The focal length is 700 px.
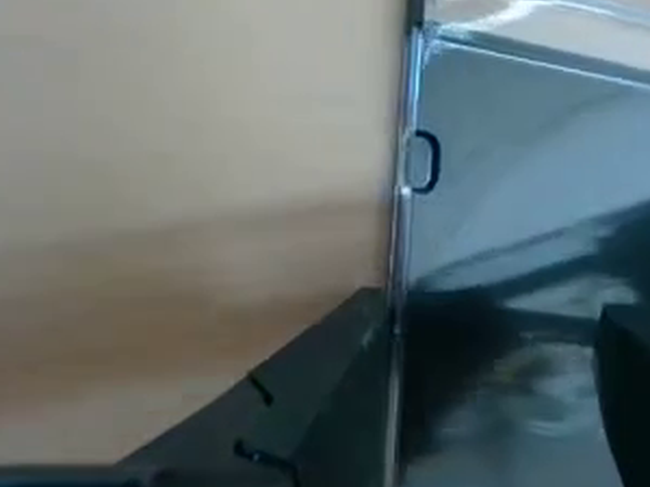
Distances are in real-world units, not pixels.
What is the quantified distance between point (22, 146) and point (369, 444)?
2.33 inches

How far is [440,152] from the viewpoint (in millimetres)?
115

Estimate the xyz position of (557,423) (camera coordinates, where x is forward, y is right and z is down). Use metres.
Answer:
(0.123, 0.042, 0.032)

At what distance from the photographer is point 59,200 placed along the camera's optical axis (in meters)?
0.099

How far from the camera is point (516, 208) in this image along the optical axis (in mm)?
120

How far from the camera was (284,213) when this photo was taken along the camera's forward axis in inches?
4.27

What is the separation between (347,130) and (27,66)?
4.5cm

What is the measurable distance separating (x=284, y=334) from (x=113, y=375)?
0.079ft

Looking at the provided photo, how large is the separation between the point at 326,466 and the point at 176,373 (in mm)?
44

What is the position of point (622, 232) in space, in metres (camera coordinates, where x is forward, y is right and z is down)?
(0.127, 0.057, -0.002)

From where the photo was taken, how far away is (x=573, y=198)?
0.123 meters

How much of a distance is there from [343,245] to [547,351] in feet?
0.140

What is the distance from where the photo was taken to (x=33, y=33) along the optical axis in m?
0.097

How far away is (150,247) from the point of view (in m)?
0.103

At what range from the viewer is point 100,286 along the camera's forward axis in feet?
0.333

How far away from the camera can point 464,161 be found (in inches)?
4.58

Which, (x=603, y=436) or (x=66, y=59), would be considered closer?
(x=66, y=59)

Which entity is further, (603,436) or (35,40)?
(603,436)

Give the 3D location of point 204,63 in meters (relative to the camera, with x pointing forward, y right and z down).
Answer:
(0.104, -0.017, -0.026)

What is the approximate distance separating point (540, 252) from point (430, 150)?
28mm
